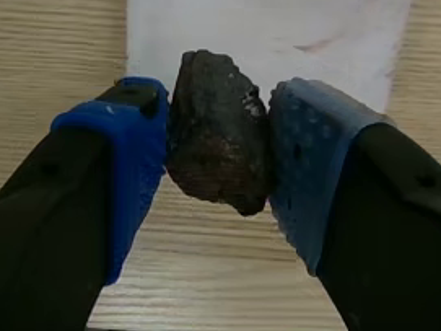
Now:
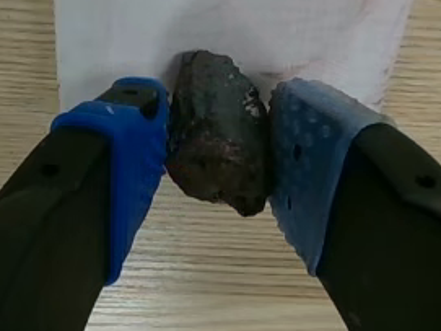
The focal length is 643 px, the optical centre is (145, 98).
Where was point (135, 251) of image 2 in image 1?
[182, 217]
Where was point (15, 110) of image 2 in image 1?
[86, 84]
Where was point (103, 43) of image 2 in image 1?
[163, 22]
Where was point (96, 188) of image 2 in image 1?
on the gripper
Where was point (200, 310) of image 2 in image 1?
[237, 275]
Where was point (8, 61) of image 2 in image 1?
[83, 42]
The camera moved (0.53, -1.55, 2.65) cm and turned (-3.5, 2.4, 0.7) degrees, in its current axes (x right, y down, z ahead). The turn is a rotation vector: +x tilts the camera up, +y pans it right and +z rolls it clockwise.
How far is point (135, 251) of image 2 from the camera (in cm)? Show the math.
In image 1: (182, 217)
Lens distortion: small
Corrected for the turn = (182, 217) rotated by (3.5, -2.4, -0.7) degrees = (156, 176)
Shift in y = 176 - 251 = -75 px
Pixels from centre = 176 - 98 = 78 px
Depth = (focal length * move down - pixels from centre * move ahead) / shift = (643 * (-1.55) - 78 * 2.65) / (-75) = (-996.65 - 206.7) / (-75) = -1203.35 / (-75) = 16.0 cm
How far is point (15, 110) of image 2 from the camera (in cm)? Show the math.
In image 1: (86, 84)
Lens distortion: small
Corrected for the turn = (86, 84) rotated by (3.5, -2.4, -0.7) degrees = (58, 45)
Shift in y = 45 - 110 = -65 px
Pixels from centre = 45 - 98 = -53 px
Depth = (focal length * move down - pixels from centre * move ahead) / shift = (643 * (-1.55) - (-53) * 2.65) / (-65) = (-996.65 - (-140.45)) / (-65) = -856.2 / (-65) = 13.2 cm
